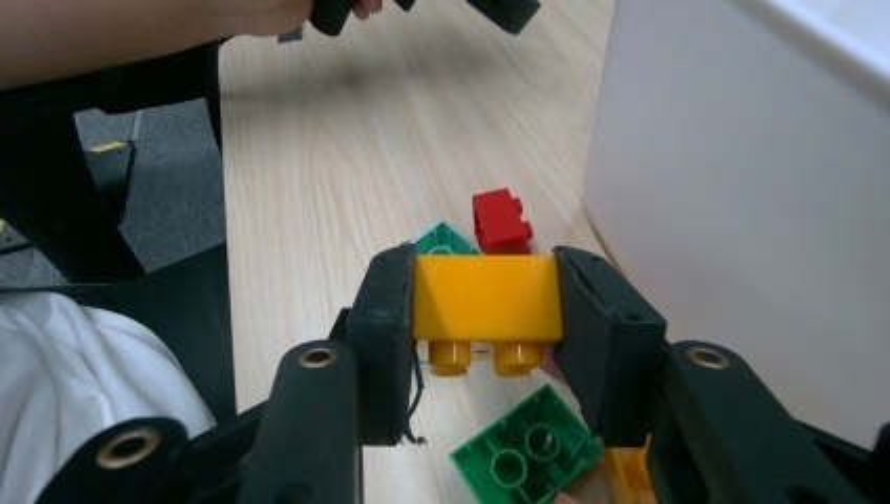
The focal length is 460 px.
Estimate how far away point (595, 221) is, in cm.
23.6
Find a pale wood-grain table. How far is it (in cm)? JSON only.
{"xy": [347, 158], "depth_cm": 30.0}
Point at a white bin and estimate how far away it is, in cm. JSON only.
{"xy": [735, 211], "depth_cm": 13.0}
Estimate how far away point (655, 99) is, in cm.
15.0
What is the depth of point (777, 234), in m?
0.117
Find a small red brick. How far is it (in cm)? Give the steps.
Location: (500, 221)
Edges: (475, 220), (523, 220)
Size in pixels = 523 − 475 = 48 px
Real size ≈ 2.3 cm
Distance = focal length × real size / size in pixels = 460 × 2.3 / 48 = 22.0 cm
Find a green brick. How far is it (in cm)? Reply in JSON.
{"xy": [523, 452], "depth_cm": 17.1}
